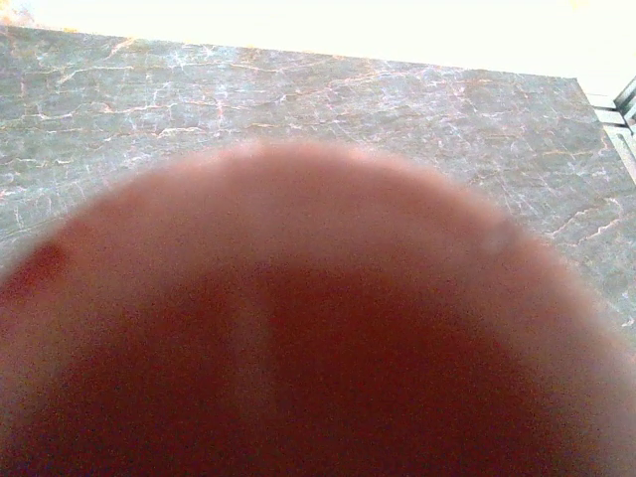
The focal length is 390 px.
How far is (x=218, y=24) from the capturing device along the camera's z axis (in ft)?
1.473

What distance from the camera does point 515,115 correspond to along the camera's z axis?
0.433m

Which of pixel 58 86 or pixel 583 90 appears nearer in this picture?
pixel 58 86

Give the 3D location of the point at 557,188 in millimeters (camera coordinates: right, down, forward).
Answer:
(231, -46, 377)

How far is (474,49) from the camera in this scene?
0.461 m

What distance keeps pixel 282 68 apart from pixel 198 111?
0.382 ft

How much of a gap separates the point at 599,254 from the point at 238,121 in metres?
0.357

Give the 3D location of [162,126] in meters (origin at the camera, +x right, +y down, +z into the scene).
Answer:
(-0.156, -0.106, 0.378)

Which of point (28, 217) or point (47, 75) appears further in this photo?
point (47, 75)

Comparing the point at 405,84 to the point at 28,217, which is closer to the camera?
the point at 28,217

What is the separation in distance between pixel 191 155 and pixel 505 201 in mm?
296

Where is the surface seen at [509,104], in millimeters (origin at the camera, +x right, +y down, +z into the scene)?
(215, -150, 444)

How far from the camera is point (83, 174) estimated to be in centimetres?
33.7

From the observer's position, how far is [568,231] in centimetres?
34.9

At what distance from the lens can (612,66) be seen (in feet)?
1.543

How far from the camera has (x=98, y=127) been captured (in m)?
0.369

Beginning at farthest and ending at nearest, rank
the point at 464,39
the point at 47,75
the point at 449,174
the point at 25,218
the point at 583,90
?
the point at 583,90 → the point at 464,39 → the point at 47,75 → the point at 449,174 → the point at 25,218

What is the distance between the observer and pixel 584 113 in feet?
1.465

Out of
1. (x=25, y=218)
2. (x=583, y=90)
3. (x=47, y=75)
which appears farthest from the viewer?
(x=583, y=90)

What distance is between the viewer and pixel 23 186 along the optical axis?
0.325 m

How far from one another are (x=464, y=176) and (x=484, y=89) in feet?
0.492

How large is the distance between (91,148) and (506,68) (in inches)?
18.71

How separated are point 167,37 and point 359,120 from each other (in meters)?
0.258
